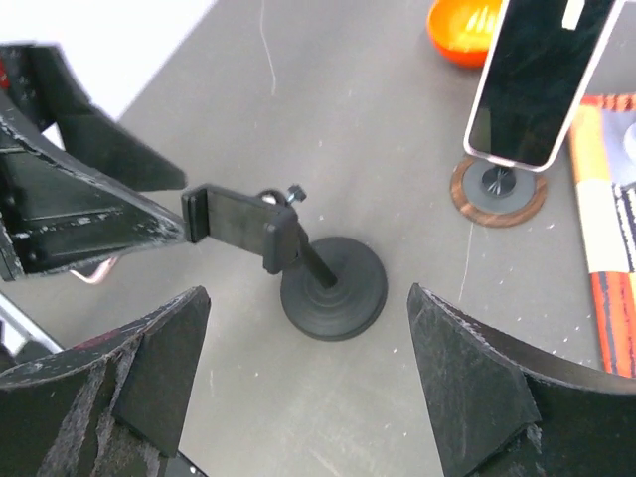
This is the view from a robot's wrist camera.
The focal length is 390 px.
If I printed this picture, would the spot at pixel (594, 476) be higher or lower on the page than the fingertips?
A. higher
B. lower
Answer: B
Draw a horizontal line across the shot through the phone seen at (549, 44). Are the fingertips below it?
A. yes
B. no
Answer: A
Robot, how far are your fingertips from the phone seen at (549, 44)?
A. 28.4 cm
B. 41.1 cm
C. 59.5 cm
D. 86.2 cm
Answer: A
